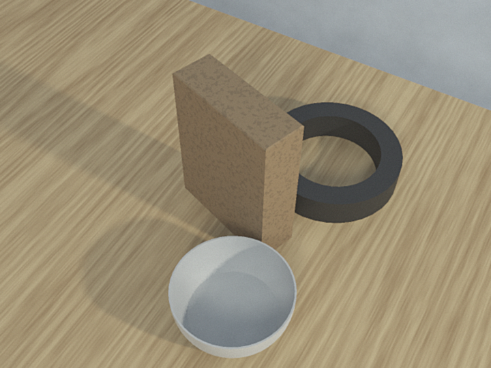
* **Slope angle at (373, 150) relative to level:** 90 degrees
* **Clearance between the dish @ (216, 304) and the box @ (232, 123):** 0.5 cm
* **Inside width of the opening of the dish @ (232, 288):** 8.1 cm
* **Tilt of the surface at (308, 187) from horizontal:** 0 degrees
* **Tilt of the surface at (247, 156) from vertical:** 0 degrees
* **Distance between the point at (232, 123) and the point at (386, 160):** 16.2 cm
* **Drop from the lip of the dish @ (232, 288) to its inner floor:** 3.0 cm
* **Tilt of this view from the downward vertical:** 39 degrees
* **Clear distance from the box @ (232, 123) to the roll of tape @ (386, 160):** 1.7 cm
